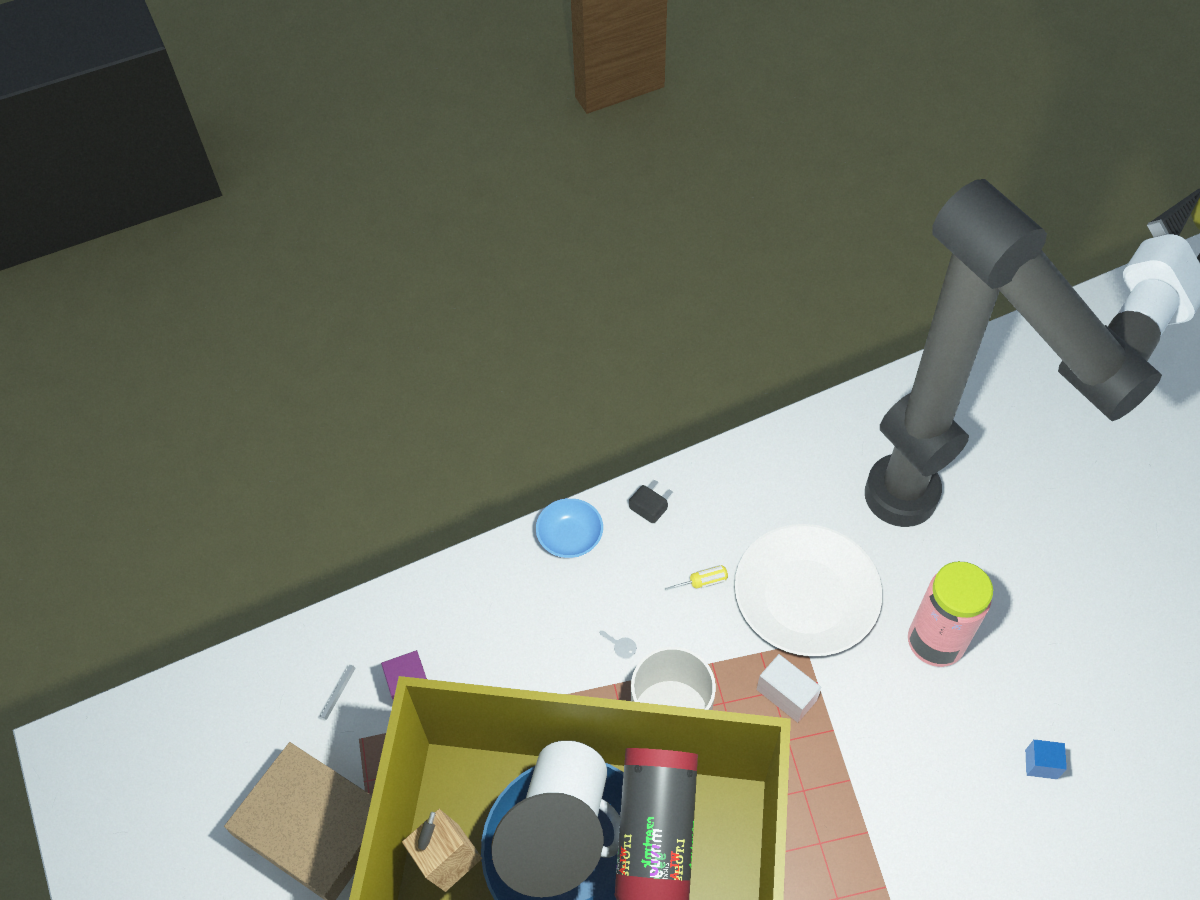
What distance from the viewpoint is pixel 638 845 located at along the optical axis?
1.10 metres

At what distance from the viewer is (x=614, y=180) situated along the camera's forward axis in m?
2.75

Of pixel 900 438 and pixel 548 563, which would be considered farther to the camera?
pixel 548 563

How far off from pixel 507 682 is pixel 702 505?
1.051ft

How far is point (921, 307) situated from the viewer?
2.54 m

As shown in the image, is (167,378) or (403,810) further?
(167,378)

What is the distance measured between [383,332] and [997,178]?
4.544 feet

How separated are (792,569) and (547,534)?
0.956 feet

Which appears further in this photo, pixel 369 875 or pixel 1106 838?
pixel 1106 838

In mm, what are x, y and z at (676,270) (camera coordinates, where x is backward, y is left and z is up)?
(-2610, -161, 379)

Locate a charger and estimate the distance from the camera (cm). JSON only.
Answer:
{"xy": [649, 502], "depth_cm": 147.5}

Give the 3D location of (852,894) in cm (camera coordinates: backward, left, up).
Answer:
(-125.1, -25.5, -44.9)

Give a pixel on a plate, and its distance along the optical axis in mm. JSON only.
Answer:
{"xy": [808, 590], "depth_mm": 1430}

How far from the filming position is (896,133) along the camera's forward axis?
2817 mm

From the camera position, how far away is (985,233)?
1067 mm

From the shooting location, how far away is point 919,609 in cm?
134.0

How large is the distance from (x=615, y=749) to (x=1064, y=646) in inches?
20.70

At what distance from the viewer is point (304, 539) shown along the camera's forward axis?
227.9 centimetres

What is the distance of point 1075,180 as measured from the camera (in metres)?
2.73
